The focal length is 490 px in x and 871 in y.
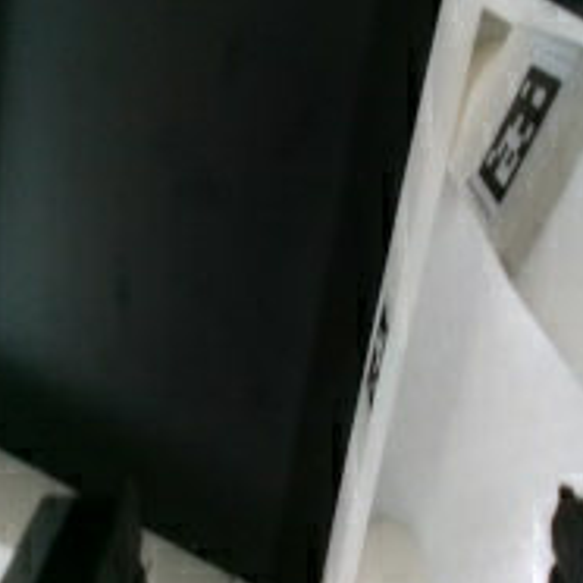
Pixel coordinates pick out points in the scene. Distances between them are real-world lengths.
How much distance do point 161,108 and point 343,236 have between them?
0.247 feet

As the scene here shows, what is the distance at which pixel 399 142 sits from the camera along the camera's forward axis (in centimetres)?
18.4

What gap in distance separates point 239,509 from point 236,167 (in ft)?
0.280

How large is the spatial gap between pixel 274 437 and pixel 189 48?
0.095 m

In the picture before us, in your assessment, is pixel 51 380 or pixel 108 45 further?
pixel 51 380

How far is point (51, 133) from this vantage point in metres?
0.199

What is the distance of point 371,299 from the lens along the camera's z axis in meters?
0.196

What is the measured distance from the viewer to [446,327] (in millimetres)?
191

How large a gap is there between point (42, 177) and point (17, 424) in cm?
6.6

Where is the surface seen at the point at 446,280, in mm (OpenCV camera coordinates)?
(60, -2, 188)

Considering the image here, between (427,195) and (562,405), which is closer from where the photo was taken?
(427,195)

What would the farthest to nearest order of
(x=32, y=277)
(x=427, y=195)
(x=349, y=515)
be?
(x=32, y=277), (x=349, y=515), (x=427, y=195)

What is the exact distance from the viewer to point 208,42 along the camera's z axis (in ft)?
0.608

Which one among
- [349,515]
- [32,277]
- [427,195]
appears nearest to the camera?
[427,195]

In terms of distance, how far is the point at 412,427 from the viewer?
200 millimetres

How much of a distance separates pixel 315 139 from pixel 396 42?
3.6 cm

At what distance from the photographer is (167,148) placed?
194 millimetres

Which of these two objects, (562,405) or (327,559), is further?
(327,559)

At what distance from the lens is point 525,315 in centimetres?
18.7

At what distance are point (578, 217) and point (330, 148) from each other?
0.108 meters

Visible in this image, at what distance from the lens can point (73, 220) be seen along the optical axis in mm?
204

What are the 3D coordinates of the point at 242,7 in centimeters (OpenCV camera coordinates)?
(-1.8, -5.9, 18.2)

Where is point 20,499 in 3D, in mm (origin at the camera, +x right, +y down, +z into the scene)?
(-115, 50, 218)
